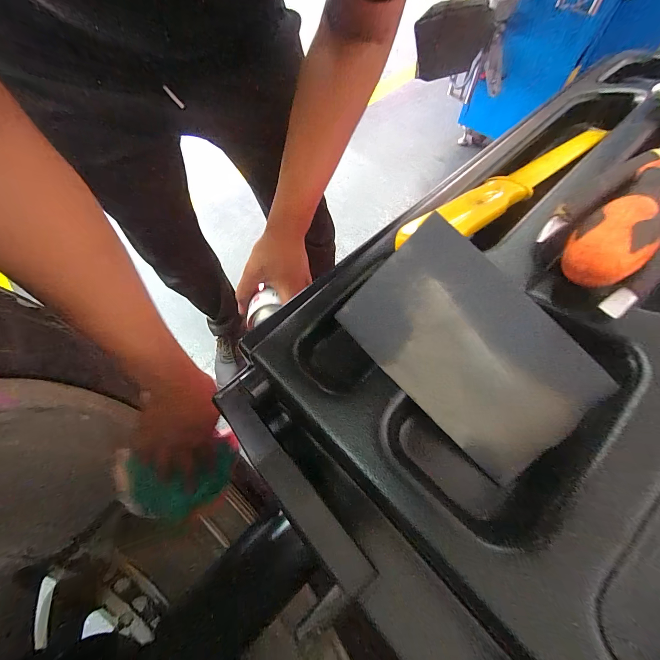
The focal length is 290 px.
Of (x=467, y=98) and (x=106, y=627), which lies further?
(x=467, y=98)

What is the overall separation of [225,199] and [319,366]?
1271 millimetres

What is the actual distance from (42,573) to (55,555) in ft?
0.079

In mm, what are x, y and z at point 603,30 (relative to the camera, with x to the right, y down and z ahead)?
(904, -991, 971)

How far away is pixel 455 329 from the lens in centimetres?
13.1

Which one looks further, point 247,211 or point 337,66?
point 247,211

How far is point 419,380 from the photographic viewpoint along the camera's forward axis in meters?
0.140

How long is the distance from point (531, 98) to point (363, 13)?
133.1cm

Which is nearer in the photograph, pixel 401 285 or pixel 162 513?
pixel 401 285

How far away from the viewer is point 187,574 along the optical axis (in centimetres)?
40.0

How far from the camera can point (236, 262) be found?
1264 mm

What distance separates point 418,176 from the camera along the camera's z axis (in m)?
1.485

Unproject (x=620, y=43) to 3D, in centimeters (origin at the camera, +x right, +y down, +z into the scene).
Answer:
(92.4, -91.1, 93.3)

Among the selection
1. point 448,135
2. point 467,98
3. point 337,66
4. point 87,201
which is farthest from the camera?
point 448,135

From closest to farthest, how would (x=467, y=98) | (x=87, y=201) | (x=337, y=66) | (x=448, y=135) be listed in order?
(x=87, y=201) → (x=337, y=66) → (x=467, y=98) → (x=448, y=135)

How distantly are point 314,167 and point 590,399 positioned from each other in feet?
1.171

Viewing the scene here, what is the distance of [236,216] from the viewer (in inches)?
49.28

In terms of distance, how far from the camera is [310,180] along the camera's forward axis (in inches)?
14.60

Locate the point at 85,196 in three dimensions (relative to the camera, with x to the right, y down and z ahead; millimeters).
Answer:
(-201, -110, 241)

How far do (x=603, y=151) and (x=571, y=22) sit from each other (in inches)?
55.34

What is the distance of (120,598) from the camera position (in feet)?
1.230

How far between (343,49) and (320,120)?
0.214ft

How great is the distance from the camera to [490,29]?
1.003 metres
